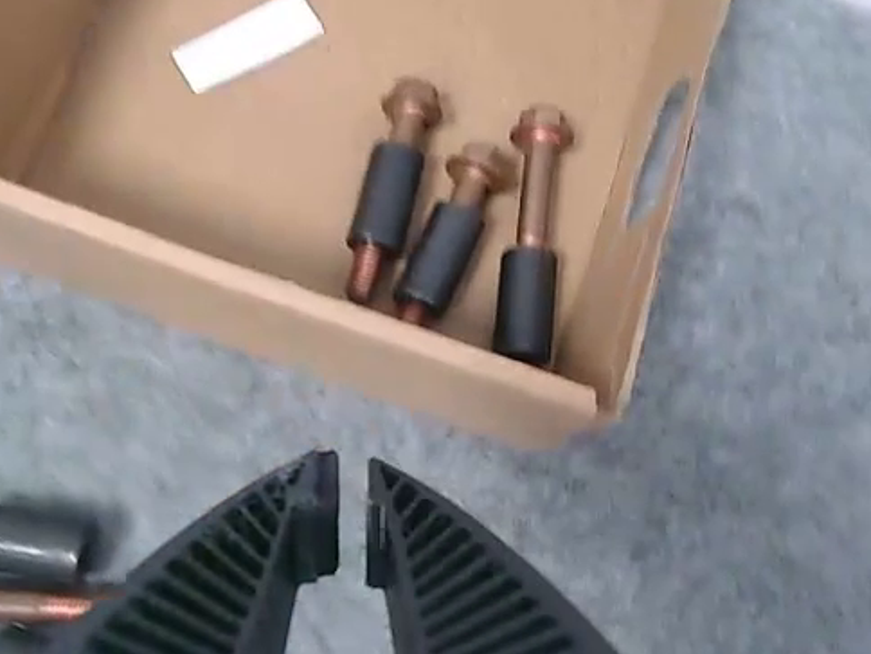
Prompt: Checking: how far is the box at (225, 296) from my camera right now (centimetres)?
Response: around 19.8 centimetres

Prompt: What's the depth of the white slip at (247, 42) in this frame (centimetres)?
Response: around 27.9 centimetres

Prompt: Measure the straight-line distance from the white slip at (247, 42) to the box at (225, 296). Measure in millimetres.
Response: around 122 millimetres

